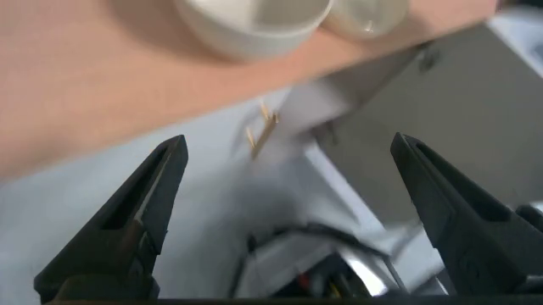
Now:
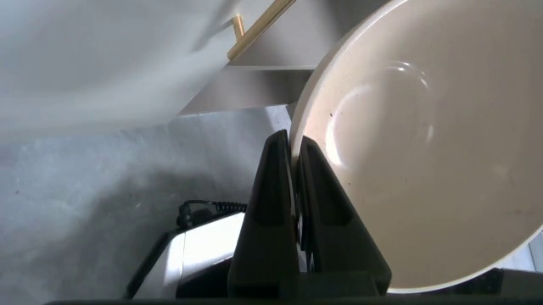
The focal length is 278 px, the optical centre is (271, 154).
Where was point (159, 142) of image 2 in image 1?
[226, 202]
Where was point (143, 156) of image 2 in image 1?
[217, 216]
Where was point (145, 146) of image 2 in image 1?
[216, 208]
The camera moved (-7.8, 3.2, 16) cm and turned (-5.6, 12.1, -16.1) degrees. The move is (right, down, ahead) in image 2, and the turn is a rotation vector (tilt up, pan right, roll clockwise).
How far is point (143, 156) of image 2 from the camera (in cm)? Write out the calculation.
In image 1: (217, 216)
Lens distortion: small
With the camera's turn undone = (217, 216) rotated by (5.6, -12.1, 16.1) degrees = (142, 165)
Shift in y = 165 − 156 = 9 px, too small to triangulate
Depth ≈ 74.0 cm
